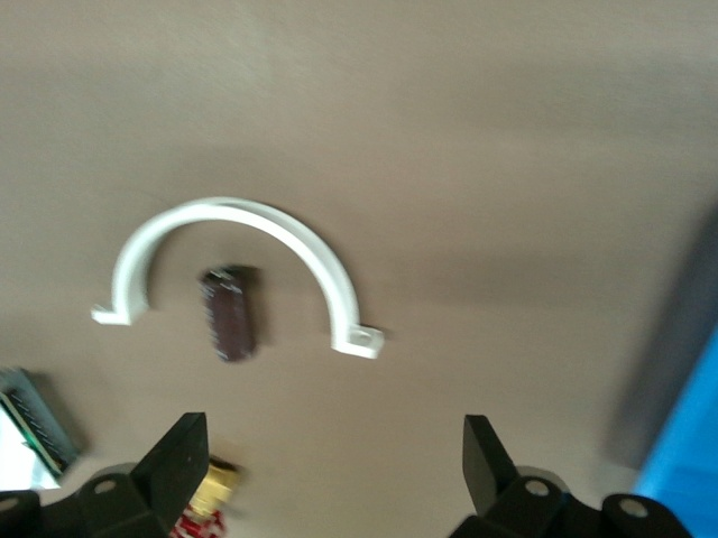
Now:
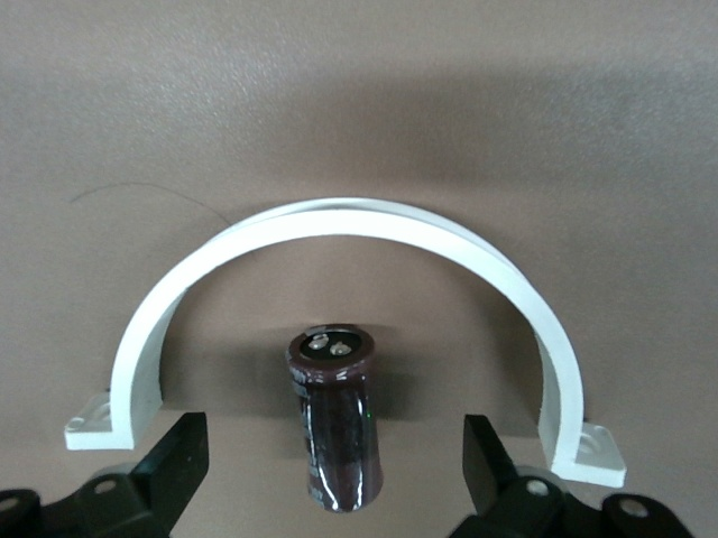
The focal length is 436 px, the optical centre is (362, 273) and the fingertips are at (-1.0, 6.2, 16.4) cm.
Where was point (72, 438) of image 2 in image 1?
[96, 315]
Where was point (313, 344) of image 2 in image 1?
[216, 275]
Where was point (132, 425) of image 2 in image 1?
[129, 312]
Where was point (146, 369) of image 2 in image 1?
[137, 284]
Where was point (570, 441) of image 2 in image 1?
[343, 331]
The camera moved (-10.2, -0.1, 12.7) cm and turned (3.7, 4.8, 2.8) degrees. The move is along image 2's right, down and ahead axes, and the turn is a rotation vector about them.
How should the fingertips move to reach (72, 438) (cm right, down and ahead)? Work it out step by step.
In image 1: (96, 315)
Lens distortion: small
Without the rotation = (96, 315) rotated by (-3.7, -4.8, -2.8) degrees = (43, 362)
Shift in y = 362 - 438 = -76 px
Pixels from centre = 362 - 273 = 89 px
Depth = (focal length · move down - pixels from centre · move ahead) / shift = (436 · (-0.1) - 89 · 12.7) / (-76) = (-43.6 - 1130.3) / (-76) = -1173.9 / (-76) = 15.4 cm
Right of the camera ≈ -10.4 cm
Down from the camera ≈ 5.9 cm
Offset = (right, down, depth) - fingertips = (-10.4, 5.9, 15.4) - (-1.0, 6.2, 16.4) = (-9.4, -0.3, -1.0) cm
Is that point where the fingertips would close? no
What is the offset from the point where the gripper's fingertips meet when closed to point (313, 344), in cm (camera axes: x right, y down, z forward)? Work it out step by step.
In image 1: (216, 275)
Lens distortion: small
Without the rotation = (216, 275) rotated by (-3.7, -4.8, -2.8) degrees = (175, 312)
Shift in x = 175 - 313 = -138 px
Pixels from centre = 175 - 362 = -187 px
Depth = (focal length · move right - pixels from centre · move ahead) / shift = (436 · (-10.2) - (-187) · 12.7) / (-138) = (-4447.2 - (-2374.9)) / (-138) = -2072.3 / (-138) = 15.0 cm
Right of the camera = (x - centre x) · depth / focal length = (313 - 362) · 15.0 / 436 = -1.7 cm
Down from the camera = (y - centre y) · depth / focal length = (344 - 273) · 15.0 / 436 = 2.4 cm
Offset = (right, down, depth) - fingertips = (-1.7, 2.4, 15.0) - (-1.0, 6.2, 16.4) = (-0.7, -3.8, -1.4) cm
Is that point where the fingertips would close? no
